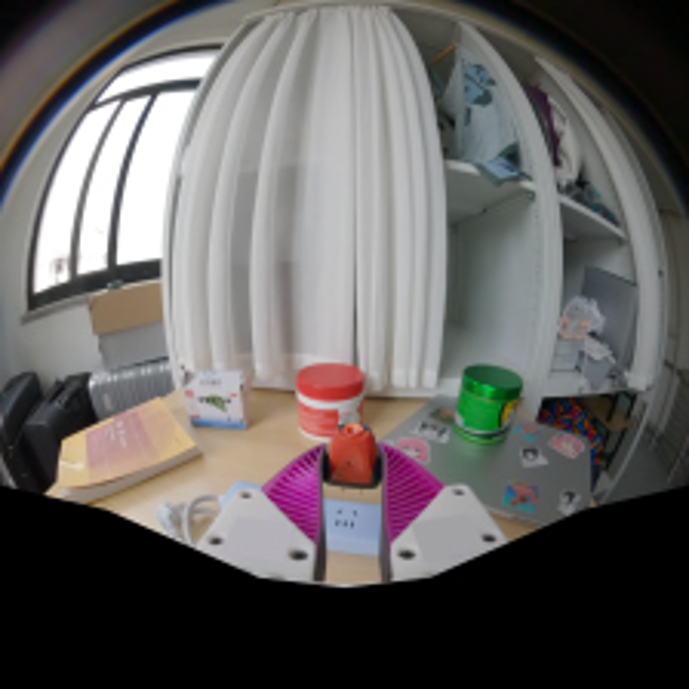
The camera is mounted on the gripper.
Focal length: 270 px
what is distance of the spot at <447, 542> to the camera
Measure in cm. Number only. 6.2
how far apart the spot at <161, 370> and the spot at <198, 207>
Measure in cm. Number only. 51.5
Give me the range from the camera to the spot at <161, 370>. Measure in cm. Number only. 65.2
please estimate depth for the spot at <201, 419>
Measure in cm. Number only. 36.7
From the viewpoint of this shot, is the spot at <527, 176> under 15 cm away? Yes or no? No
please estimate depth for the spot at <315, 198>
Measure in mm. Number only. 409
